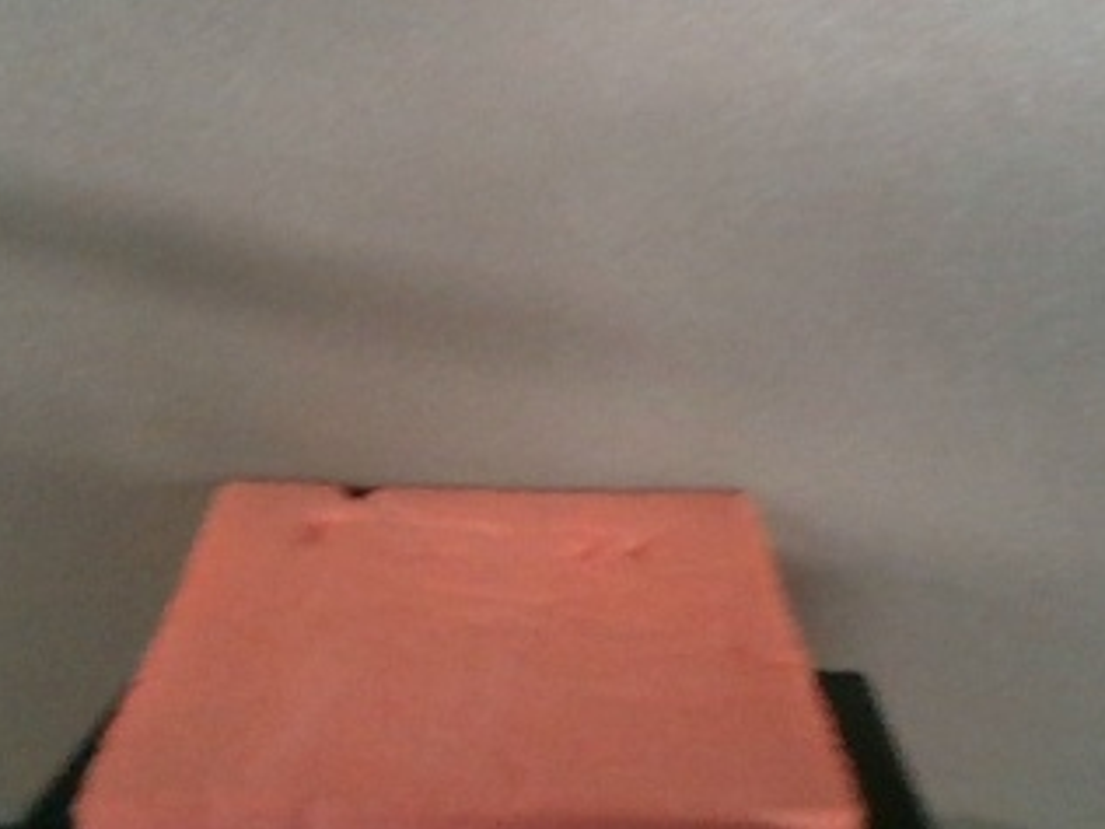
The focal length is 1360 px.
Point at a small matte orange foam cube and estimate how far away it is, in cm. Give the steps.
Pixel: (466, 792)
Edge pixels: (85, 785), (854, 785)
Apparent size = 854 - 85 = 769 px
Real size ≈ 6.2 cm
Depth = focal length * real size / apparent size = 1360 * 6.2 / 769 = 11.0 cm
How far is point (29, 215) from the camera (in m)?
0.14
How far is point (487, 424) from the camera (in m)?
0.15
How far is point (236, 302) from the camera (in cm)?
14.8
